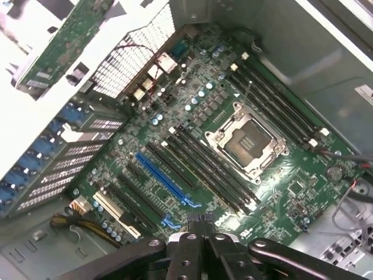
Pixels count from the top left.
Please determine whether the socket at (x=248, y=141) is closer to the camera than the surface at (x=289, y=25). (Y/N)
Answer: N
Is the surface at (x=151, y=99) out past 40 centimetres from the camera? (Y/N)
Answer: N
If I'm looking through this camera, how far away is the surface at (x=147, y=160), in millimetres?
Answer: Roughly 320 millimetres.
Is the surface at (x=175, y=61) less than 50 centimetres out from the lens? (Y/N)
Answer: Y
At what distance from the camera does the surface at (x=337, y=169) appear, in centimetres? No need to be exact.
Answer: That's 31 centimetres.
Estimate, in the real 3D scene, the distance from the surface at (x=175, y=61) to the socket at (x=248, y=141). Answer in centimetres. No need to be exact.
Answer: About 15 centimetres.
